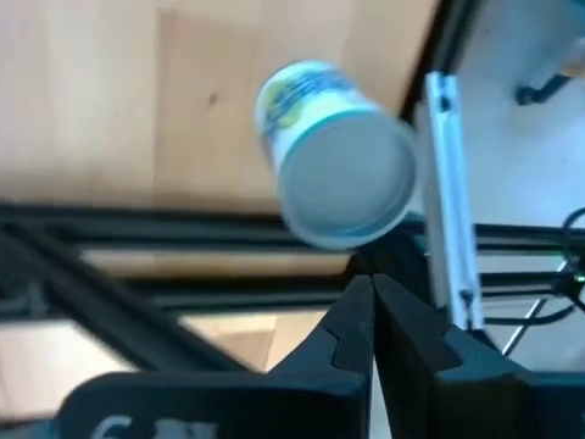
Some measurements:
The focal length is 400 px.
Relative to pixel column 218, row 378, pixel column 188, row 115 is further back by 0.189 metres.
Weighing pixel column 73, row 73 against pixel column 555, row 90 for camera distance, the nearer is pixel column 73, row 73.
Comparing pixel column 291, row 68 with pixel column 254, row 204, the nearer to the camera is pixel column 291, row 68.
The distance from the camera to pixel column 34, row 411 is 0.335 metres.
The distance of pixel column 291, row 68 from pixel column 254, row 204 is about 0.093 metres.
